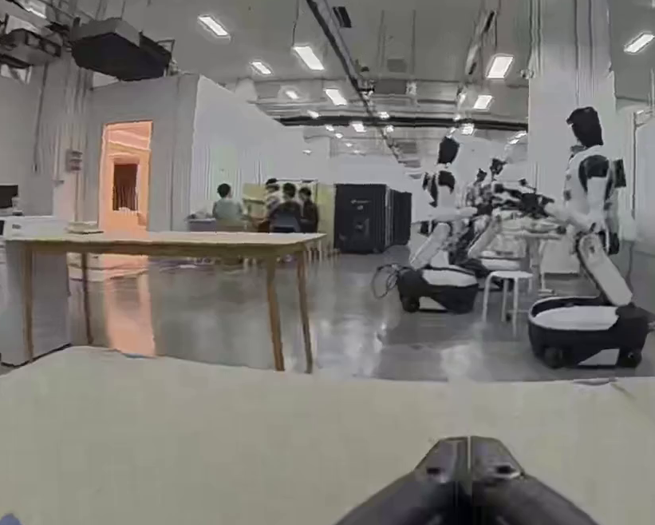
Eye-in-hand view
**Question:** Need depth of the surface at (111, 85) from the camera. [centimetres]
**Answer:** From the viewpoint of this photo, the surface at (111, 85) is 727.2 centimetres away.

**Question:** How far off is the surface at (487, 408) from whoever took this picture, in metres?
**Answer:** The depth of the surface at (487, 408) is 0.898 metres.

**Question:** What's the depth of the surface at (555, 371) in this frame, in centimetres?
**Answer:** In camera coordinates, the surface at (555, 371) has a depth of 223.0 centimetres.

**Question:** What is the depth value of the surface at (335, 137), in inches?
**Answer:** From the viewpoint of this photo, the surface at (335, 137) is 321.8 inches away.

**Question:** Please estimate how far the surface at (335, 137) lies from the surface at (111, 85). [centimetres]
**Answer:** The direct distance between the surface at (335, 137) and the surface at (111, 85) works out to 424.3 centimetres.

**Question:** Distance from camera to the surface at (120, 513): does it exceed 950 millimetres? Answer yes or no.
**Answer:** No

